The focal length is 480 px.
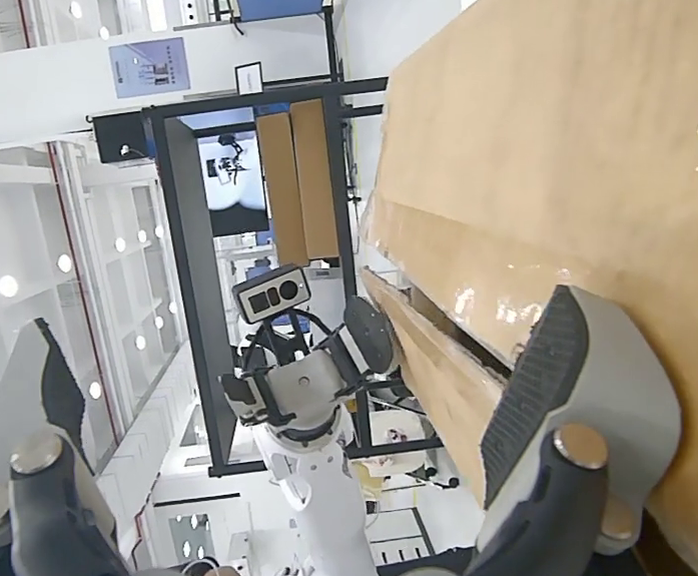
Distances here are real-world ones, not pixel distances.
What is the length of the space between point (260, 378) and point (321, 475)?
196 millimetres

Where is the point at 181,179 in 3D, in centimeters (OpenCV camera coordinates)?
(-33.1, -19.6, 93.4)

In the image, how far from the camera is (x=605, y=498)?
0.234 ft

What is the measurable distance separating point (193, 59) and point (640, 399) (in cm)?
419.0

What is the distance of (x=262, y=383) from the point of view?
0.384m

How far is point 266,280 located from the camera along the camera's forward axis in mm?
436

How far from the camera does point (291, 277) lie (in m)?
0.438

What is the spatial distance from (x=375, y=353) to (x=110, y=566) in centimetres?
31.0

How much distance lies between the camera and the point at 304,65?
12.487 feet

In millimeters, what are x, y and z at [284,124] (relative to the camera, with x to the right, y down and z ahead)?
(-121, -290, 896)

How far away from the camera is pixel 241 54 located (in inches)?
145.85

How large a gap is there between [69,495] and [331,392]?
1.078ft

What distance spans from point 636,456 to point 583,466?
0.047 ft

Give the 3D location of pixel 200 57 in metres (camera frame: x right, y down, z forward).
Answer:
(-1.164, -1.752, 3.669)

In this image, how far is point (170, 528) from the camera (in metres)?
4.970

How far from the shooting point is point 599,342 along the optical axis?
0.085 metres

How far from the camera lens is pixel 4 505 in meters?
0.069

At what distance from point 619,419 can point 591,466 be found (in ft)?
0.039
